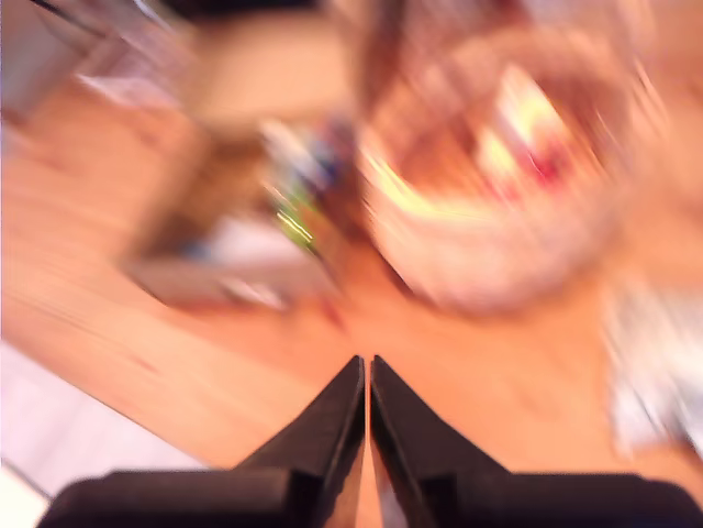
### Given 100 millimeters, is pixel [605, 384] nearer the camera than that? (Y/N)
N.

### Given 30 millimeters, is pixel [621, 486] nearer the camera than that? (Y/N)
N.

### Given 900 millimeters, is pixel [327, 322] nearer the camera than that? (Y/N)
Y.

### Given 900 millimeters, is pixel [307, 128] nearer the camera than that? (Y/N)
Y.

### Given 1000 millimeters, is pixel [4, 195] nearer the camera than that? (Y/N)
Y.

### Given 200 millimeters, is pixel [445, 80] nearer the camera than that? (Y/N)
N.

